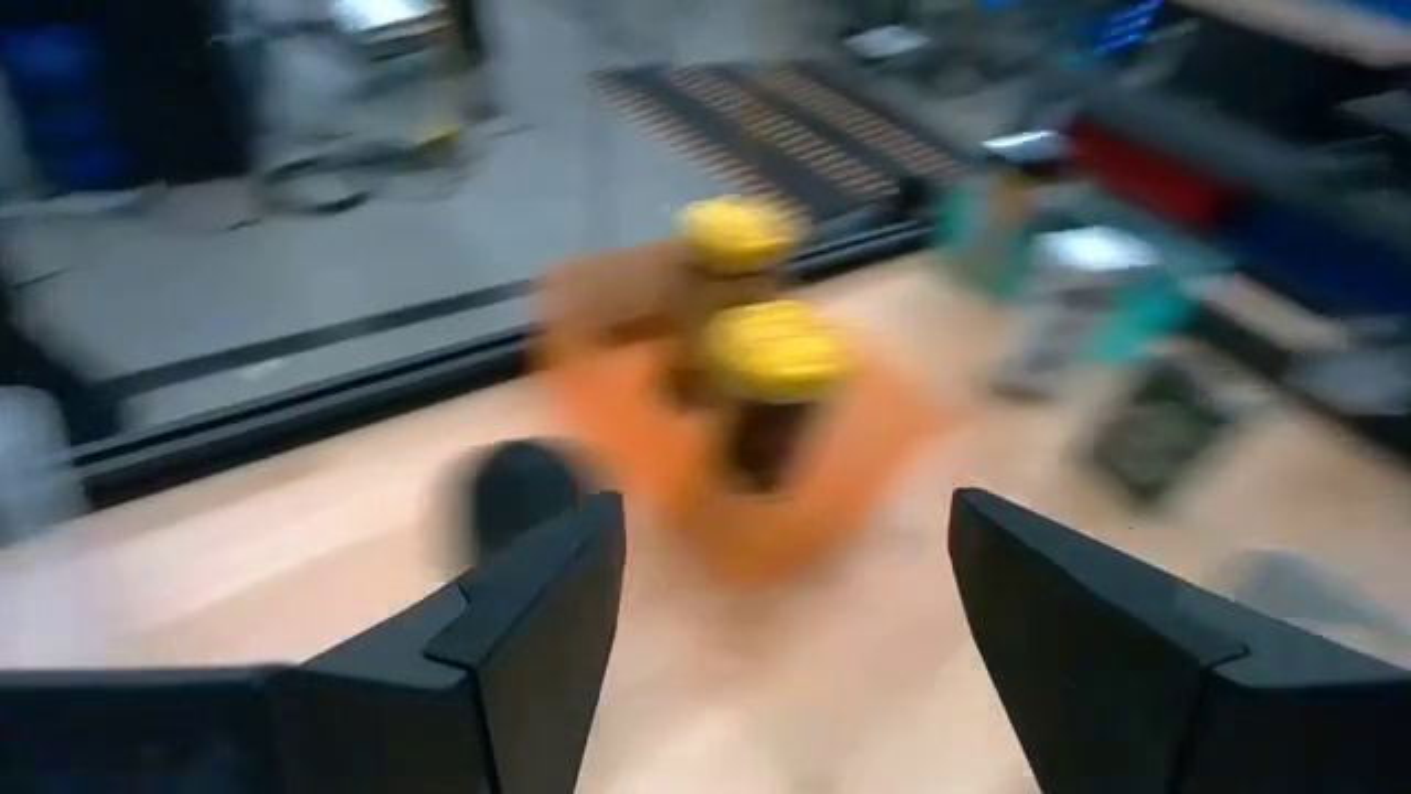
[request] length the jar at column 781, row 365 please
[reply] 63mm
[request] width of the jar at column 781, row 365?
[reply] 43mm
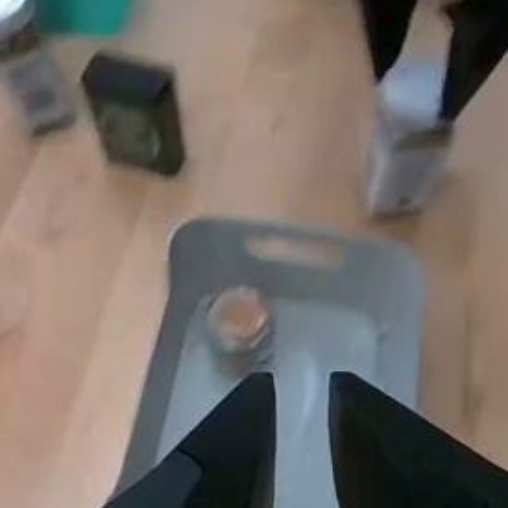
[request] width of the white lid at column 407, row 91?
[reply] 33mm
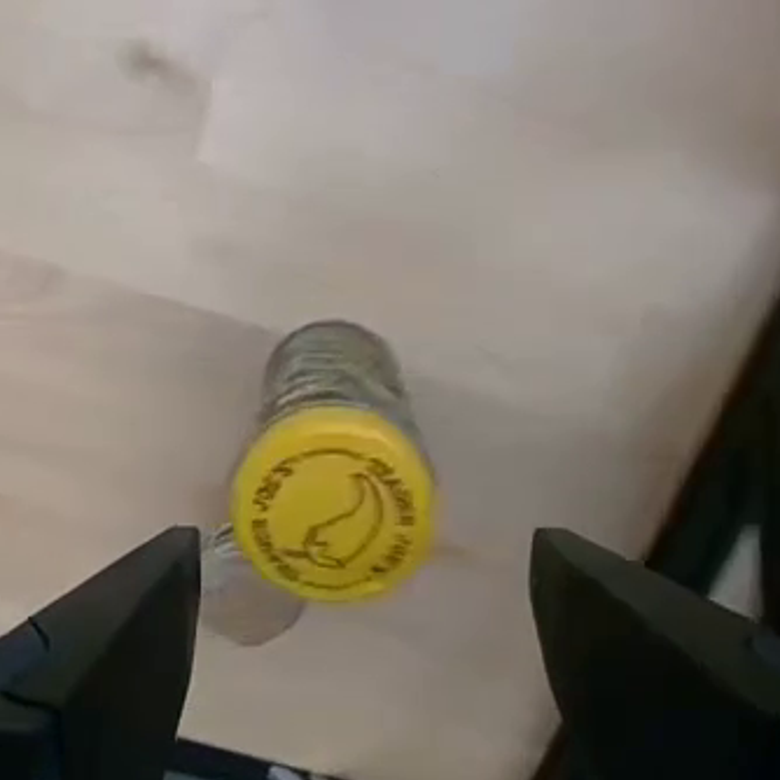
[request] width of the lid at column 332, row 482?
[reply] 46mm
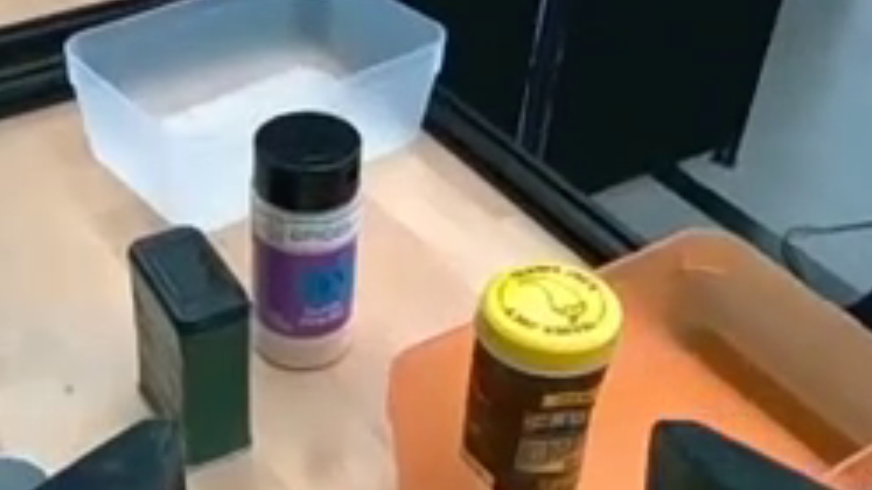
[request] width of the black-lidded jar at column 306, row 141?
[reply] 43mm
